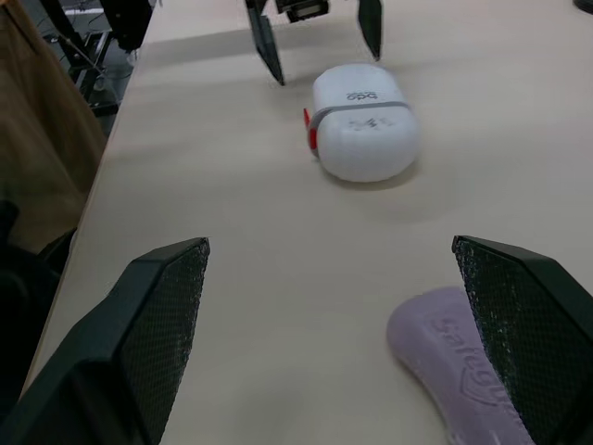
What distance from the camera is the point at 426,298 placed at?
17.1 centimetres

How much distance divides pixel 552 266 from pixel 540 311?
11mm

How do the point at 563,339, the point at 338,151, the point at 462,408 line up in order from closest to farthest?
the point at 563,339, the point at 462,408, the point at 338,151

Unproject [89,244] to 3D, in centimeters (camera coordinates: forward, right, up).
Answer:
(23.4, -13.7, -1.4)

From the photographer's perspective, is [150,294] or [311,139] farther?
[311,139]

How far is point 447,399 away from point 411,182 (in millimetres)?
148

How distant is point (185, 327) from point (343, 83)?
226 mm

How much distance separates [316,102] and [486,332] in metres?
0.210

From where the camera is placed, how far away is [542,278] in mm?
69

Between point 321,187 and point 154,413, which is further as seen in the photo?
point 321,187

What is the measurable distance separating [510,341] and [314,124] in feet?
0.648

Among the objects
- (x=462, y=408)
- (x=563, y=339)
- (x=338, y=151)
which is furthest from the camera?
(x=338, y=151)

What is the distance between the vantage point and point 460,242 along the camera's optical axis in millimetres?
100

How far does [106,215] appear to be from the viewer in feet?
0.830

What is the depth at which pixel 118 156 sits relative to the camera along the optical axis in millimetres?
309

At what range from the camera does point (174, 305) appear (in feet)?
0.246

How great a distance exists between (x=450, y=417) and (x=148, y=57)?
519 millimetres

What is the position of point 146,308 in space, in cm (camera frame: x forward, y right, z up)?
(6.3, -2.7, -1.5)

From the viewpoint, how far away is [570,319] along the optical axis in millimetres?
60

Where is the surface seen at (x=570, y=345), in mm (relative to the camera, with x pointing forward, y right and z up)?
(60, 46, -21)

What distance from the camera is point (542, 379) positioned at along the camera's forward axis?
0.067 meters

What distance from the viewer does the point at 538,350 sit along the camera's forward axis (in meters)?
0.068

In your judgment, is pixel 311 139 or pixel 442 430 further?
pixel 311 139
